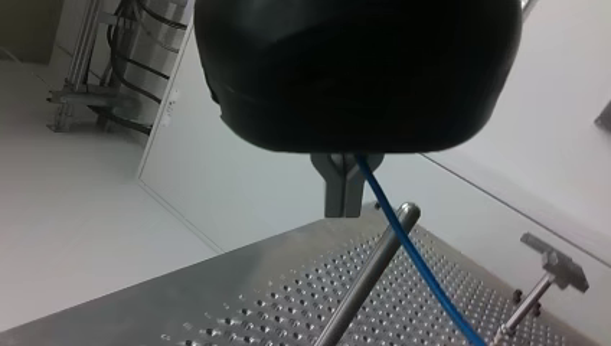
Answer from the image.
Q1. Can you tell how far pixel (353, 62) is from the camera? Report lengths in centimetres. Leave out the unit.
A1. 7.4

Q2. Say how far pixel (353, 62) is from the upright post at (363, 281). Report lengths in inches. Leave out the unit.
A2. 7.6

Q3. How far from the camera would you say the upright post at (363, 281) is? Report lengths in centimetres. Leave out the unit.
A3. 25.1

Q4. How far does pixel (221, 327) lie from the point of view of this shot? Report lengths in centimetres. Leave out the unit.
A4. 31.7

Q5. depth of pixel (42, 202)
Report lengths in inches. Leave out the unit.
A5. 54.2

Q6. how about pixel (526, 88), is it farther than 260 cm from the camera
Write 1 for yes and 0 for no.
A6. 0

